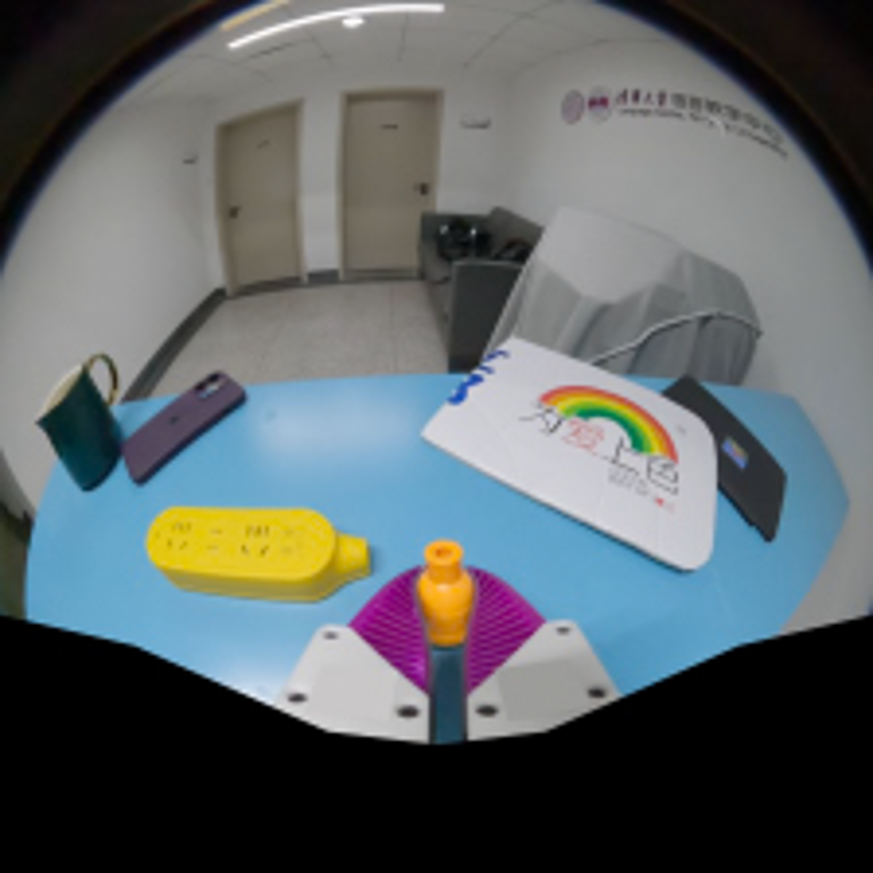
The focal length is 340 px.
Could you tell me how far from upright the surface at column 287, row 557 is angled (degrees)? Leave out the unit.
88
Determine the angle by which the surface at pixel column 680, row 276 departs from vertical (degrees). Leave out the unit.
32
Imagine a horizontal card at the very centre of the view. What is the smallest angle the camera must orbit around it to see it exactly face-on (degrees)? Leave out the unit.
45
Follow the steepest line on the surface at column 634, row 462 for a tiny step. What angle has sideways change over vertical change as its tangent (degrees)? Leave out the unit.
86
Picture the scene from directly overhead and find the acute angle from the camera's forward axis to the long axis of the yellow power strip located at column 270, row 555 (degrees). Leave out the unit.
79
